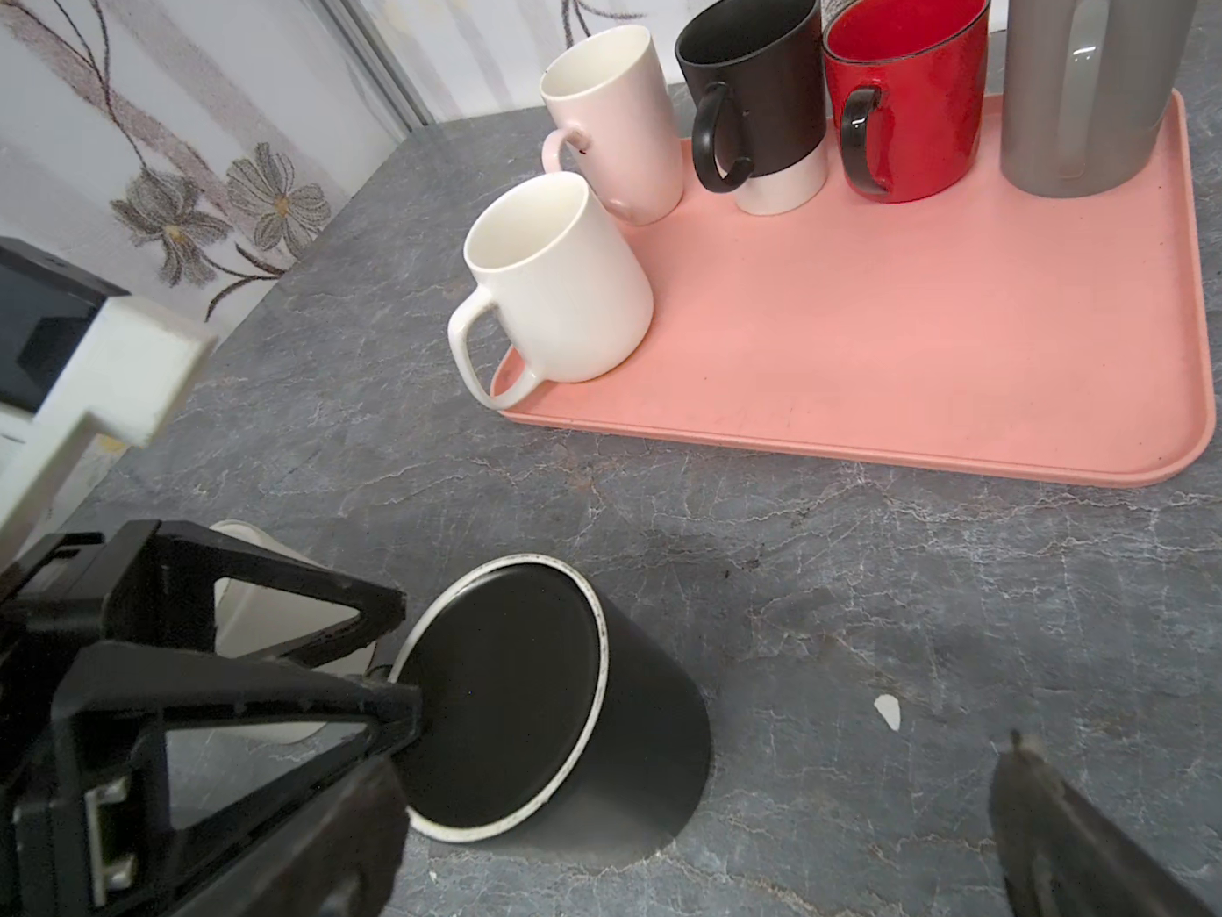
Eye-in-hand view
The real-world distance between the pink tray at x=973, y=329 and the black mug at x=756, y=135 is approximately 17cm.
The camera sees the black mug at x=756, y=135 at a depth of 36cm.
The width across the white mug at x=563, y=285 works out to 11cm.
